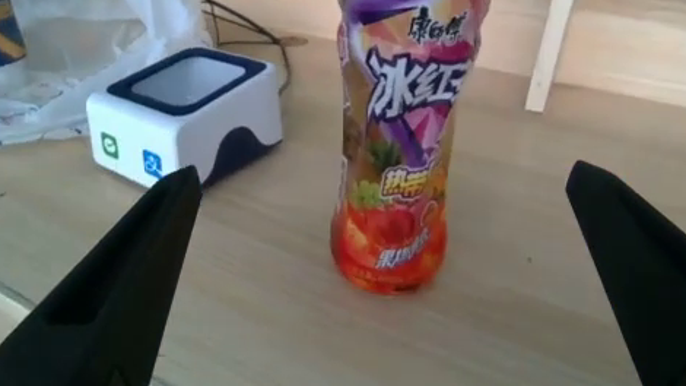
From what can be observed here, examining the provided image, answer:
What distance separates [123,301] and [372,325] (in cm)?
17.9

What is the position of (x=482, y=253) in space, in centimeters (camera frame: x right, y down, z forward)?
(8.3, 3.7, 28.7)

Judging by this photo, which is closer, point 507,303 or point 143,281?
point 143,281

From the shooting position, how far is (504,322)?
24.5 centimetres

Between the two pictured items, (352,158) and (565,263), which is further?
(565,263)

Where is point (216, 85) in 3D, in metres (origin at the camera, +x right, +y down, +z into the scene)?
(-0.089, -0.075, 0.342)

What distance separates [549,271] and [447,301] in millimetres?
67

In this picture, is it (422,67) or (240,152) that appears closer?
(422,67)

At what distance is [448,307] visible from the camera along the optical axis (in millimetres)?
252

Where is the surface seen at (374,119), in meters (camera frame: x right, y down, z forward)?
(0.012, -0.029, 0.195)

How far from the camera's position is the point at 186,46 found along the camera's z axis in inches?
18.57

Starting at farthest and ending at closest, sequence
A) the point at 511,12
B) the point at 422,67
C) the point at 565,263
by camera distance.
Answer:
the point at 511,12, the point at 565,263, the point at 422,67

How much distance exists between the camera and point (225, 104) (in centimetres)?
32.3

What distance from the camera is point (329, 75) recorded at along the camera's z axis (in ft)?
1.760

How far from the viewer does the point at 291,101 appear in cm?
47.3

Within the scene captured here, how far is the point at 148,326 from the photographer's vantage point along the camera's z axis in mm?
89

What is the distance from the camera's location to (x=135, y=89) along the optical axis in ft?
1.126

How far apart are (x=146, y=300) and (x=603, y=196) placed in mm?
96

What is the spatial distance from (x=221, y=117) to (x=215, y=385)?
6.82 inches

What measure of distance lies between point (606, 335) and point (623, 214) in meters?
0.172

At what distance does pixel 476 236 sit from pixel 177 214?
229 mm

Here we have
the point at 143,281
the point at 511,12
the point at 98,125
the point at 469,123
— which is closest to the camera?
the point at 143,281

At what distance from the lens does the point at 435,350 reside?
9.12 inches
